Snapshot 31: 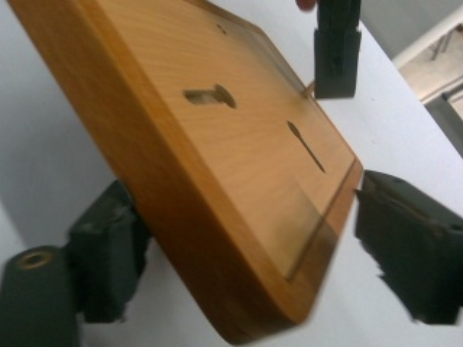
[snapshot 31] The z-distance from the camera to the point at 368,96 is 12.6 inches.
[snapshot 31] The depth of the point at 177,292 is 4.9 inches.
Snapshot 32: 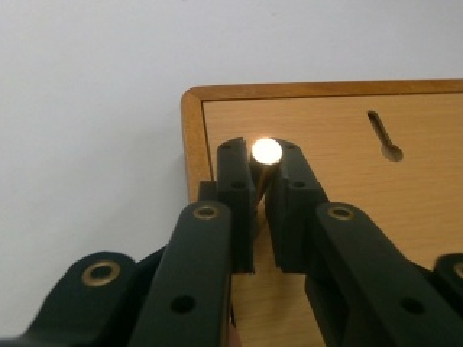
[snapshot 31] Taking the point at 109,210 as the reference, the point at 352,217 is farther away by 5.7 inches.
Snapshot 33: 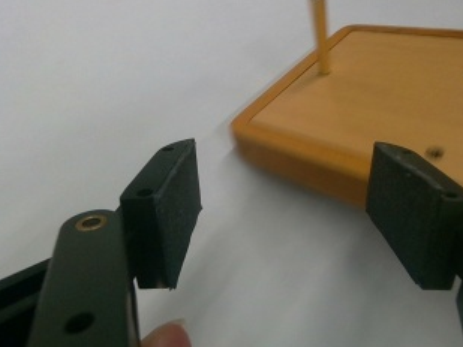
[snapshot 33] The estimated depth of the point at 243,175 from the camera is 6.4 inches.
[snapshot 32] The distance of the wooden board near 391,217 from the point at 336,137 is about 1.7 inches.
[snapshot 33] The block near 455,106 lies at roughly 5.5 inches from the camera.
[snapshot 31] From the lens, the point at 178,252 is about 2.8 inches away.
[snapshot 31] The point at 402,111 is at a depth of 13.9 inches.
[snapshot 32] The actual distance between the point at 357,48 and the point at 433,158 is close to 4.0 inches.
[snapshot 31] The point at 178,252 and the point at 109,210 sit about 0.7 inches from each other.
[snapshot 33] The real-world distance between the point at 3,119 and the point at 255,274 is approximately 5.7 inches.
